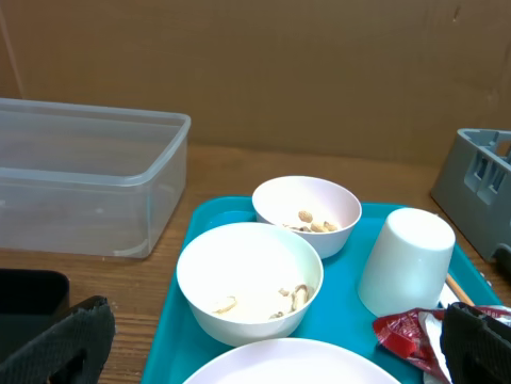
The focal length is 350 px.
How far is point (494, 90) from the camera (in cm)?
56.3
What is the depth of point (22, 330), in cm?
26.9
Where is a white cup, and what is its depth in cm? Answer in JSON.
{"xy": [409, 260], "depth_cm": 27.9}
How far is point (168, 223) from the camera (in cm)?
40.9
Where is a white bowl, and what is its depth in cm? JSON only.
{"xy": [246, 255], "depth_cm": 32.6}
